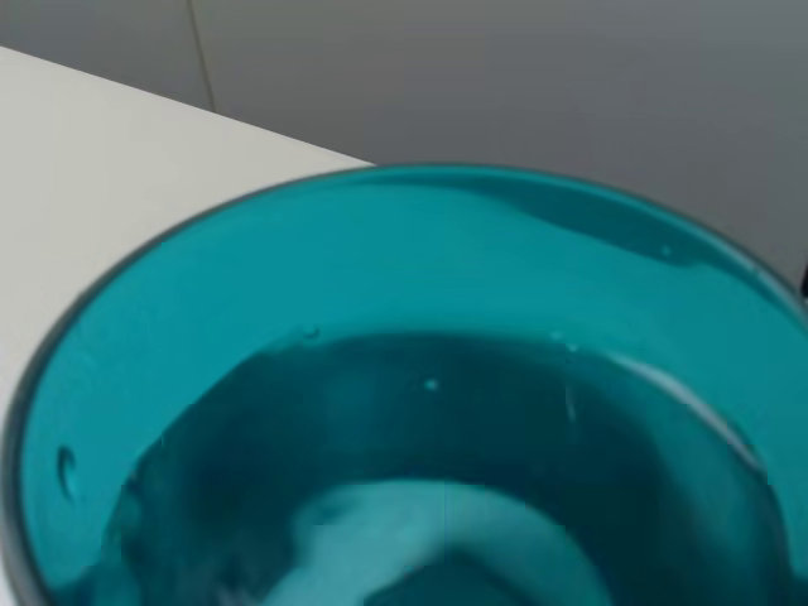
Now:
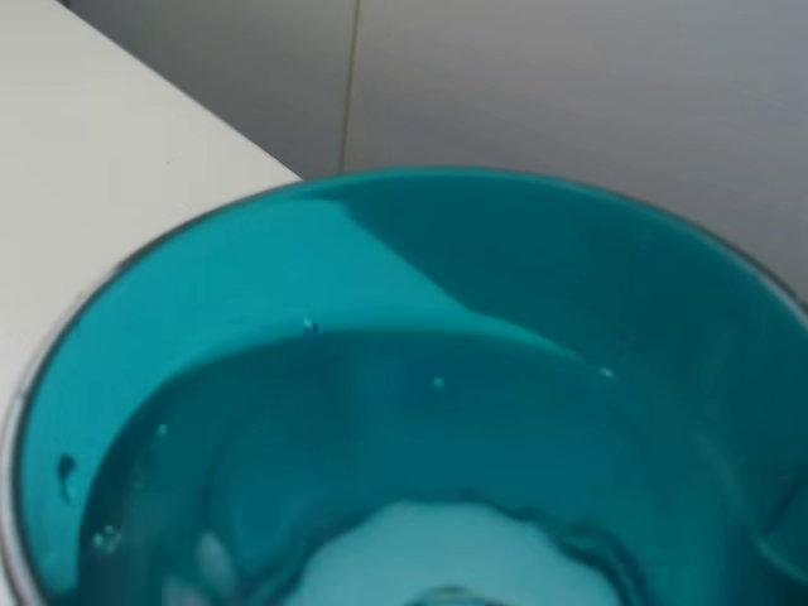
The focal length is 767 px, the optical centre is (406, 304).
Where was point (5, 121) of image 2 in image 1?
out of view
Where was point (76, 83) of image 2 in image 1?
out of view
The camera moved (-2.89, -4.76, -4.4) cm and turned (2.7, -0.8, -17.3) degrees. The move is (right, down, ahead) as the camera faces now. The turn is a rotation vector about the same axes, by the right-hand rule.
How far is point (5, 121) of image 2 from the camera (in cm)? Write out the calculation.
In image 1: out of view, so can't triangulate
Depth: about 35.9 cm
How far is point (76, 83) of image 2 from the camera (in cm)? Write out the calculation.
In image 1: out of view, so can't triangulate
Depth: about 39.7 cm
